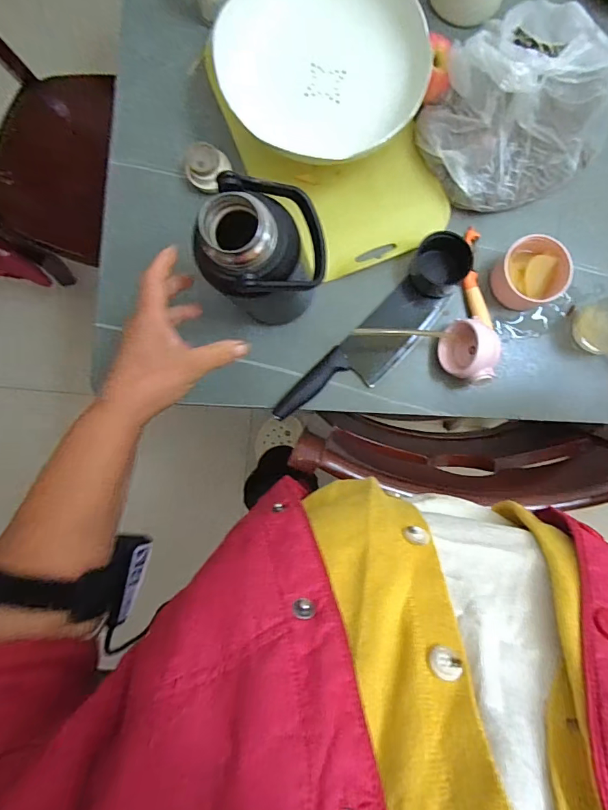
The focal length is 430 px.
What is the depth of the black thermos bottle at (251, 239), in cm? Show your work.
Edge pixels: (259, 180), (259, 323)
Real span: about 15.4 cm
Span in pixels = 323 - 180 = 143 px
Depth = focal length * real span / span in pixels = 430 * 15.4 / 143 = 46.3 cm
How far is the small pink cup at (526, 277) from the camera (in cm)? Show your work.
Edge pixels: (490, 273), (573, 273)
Real span: about 10.6 cm
Span in pixels = 573 - 490 = 83 px
Depth = focal length * real span / span in pixels = 430 * 10.6 / 83 = 54.9 cm
